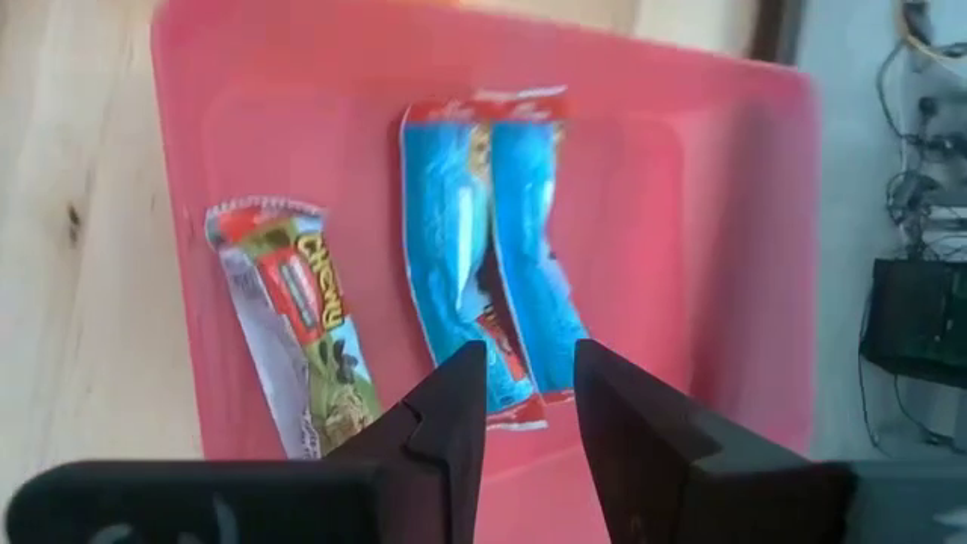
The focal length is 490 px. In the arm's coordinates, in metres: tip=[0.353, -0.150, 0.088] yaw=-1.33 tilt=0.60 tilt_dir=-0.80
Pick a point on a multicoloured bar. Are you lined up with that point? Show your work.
Multicoloured bar: at (296, 340)
Going straight down, the gripper lands at: (386, 305)
Offset right in the picture ≈ -0.038 m
Offset up in the picture ≈ -0.006 m
Picture right, in the arm's axes = (cos(yaw), sin(yaw)) = (cos(-1.33), sin(-1.33)) = (0.238, -0.971)
Picture up, in the arm's axes = (-sin(yaw), cos(yaw)) = (0.971, 0.238)
Move = offset right × picture right + offset up × picture up = -0.038 × (0.238, -0.971) + (-0.006) × (0.971, 0.238) = (-0.015, 0.035) m
Goal = tip + move = (0.353, -0.150) + (-0.015, 0.035) = (0.338, -0.115) m
Distance to move = √((-0.015)² + 0.035²) = 0.038 m
Lined up (within 0.02 m)? 0.038 ≥ 0.02, so no
